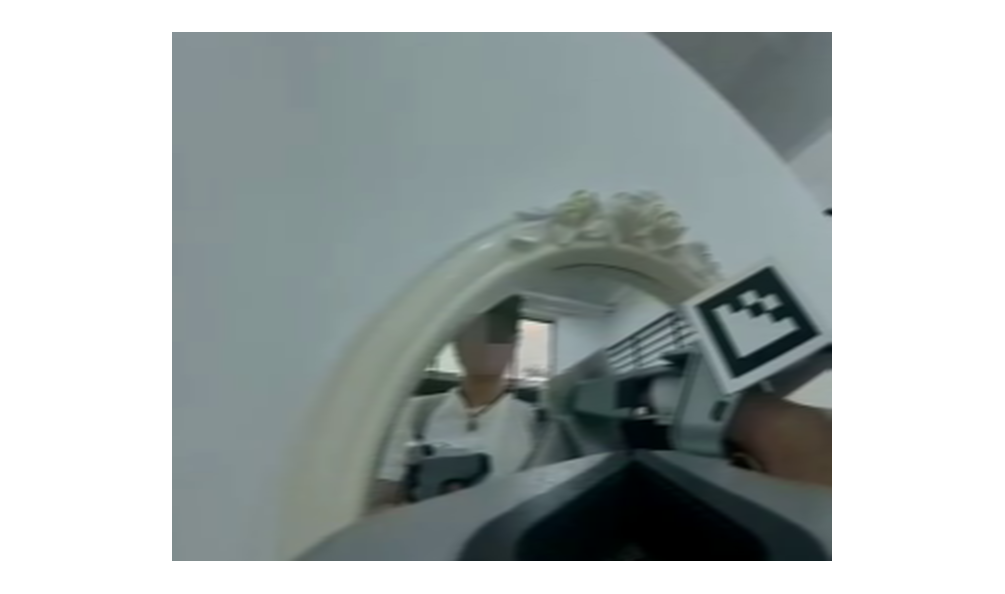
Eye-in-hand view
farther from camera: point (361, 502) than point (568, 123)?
no

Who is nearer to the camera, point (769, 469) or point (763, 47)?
point (769, 469)

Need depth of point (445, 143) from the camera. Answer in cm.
31.3 centimeters

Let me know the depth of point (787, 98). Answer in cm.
234.8 centimeters

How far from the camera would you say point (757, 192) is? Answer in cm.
55.8 centimeters

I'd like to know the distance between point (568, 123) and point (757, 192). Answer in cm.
54.5 centimeters

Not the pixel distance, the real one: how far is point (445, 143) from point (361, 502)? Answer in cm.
30.8 centimeters

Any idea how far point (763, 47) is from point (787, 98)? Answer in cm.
74.2 centimeters

